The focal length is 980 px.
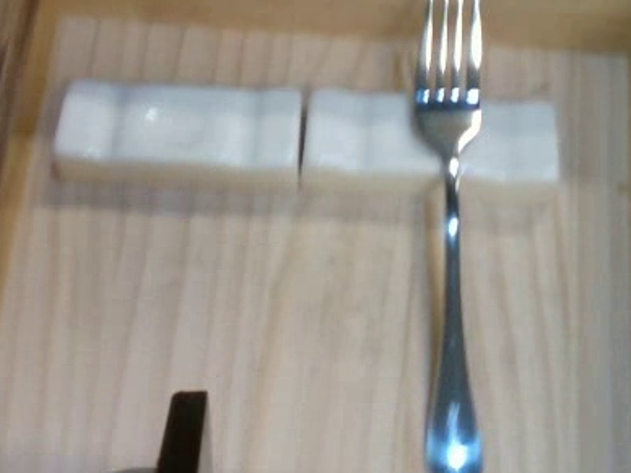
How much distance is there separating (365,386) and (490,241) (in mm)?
82

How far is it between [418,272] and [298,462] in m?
0.09

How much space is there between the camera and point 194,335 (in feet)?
1.32

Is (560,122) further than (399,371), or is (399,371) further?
(560,122)

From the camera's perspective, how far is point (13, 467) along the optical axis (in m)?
0.38

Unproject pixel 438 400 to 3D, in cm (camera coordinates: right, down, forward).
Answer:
(4.8, 6.5, 39.1)

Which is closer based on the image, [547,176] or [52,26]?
[547,176]

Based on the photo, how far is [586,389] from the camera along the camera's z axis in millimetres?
397

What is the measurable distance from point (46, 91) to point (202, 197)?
0.296 ft

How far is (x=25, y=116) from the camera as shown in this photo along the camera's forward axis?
1.430 ft

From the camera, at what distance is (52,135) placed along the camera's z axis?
43.4 centimetres

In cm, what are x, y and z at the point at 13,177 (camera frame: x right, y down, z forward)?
(-13.3, -2.6, 42.8)

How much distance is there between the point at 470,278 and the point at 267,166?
0.315 feet

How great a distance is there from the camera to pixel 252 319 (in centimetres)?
40.6

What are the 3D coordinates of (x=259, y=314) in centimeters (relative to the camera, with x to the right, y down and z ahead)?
(-2.3, 3.3, 40.7)

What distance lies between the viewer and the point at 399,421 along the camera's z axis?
1.285ft

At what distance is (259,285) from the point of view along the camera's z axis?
1.350 feet

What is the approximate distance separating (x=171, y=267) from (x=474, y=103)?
0.468ft

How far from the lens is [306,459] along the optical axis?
1.268 feet

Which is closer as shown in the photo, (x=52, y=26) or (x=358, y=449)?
(x=358, y=449)

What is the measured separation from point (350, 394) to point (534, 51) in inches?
6.97
